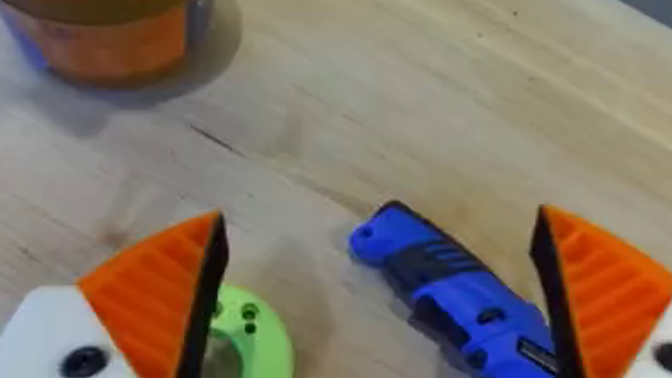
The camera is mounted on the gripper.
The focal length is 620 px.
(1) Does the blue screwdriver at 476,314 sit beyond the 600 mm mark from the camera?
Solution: No
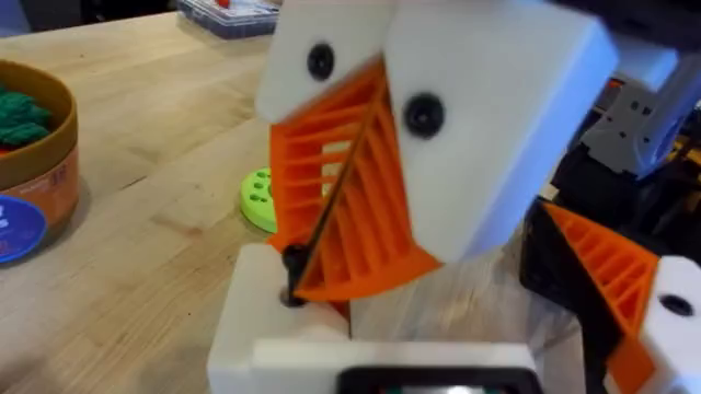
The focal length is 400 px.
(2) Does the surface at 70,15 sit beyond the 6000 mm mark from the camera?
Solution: No
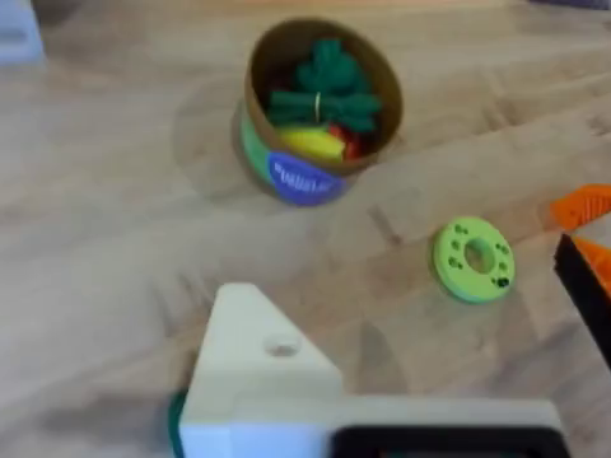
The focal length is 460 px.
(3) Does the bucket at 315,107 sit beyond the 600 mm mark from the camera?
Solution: No
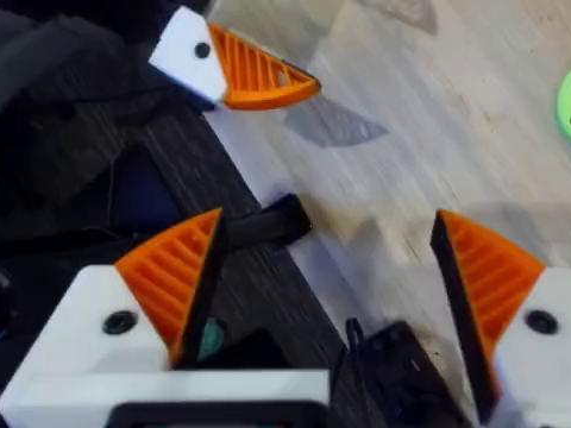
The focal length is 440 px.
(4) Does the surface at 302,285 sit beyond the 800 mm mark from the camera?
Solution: Yes
